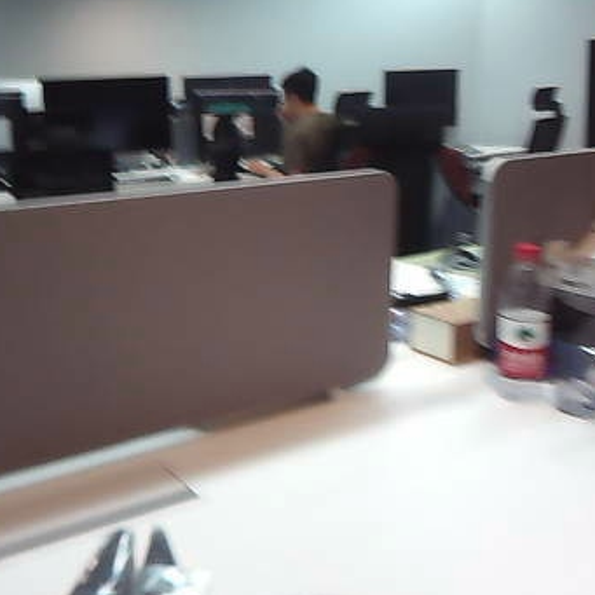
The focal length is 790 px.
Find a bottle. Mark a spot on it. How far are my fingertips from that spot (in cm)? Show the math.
Where the fingertips would meet: pixel (138, 561), depth ≈ 9.5 cm
Bottle: pixel (524, 299), depth ≈ 117.9 cm
Ahead = object depth - fingertip depth = 117.9 - 9.5 = 108.4 cm
Right of the fingertips ≈ 46.7 cm
Down from the fingertips ≈ 4.4 cm
Distance = √(ahead² + right² + down²) = √(108.4² + 46.7² + 4.4²) = 118.1 cm
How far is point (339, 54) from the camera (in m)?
6.079
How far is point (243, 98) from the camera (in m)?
4.488
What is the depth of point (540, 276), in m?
1.183
